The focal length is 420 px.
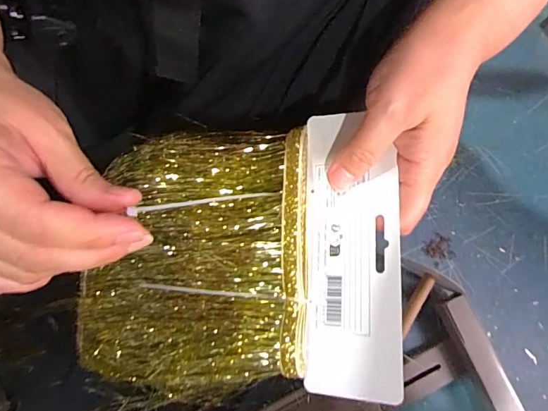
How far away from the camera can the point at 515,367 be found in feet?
2.756

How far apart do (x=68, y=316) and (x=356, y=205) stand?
0.779m

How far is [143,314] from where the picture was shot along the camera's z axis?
0.280m

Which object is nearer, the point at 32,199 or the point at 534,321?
the point at 32,199

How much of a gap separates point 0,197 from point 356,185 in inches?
7.15

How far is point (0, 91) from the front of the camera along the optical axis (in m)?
0.189

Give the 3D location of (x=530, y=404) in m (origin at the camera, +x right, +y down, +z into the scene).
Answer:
(0.489, 0.380, 0.831)

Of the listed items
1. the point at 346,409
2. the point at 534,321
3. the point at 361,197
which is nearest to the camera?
the point at 361,197

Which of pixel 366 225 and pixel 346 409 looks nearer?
pixel 366 225

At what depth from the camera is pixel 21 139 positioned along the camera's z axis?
18.6 cm

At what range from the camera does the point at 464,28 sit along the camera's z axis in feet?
0.742

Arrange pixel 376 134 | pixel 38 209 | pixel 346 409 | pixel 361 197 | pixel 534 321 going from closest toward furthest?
1. pixel 38 209
2. pixel 376 134
3. pixel 361 197
4. pixel 346 409
5. pixel 534 321

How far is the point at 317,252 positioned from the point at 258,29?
0.148 meters

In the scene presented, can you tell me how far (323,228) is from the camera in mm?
258

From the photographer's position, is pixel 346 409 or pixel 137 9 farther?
pixel 346 409

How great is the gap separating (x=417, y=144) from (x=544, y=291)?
0.817 metres

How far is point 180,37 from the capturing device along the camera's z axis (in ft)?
0.939

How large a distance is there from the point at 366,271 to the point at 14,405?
34.24 inches

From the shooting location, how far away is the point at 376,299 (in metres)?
0.235

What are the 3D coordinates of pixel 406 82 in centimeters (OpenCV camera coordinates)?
(6.8, -6.4, 21.9)

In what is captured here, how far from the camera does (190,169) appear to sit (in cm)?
28.6

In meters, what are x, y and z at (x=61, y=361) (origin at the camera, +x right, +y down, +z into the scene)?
(-0.433, 0.316, 0.858)

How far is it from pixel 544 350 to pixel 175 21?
3.046ft
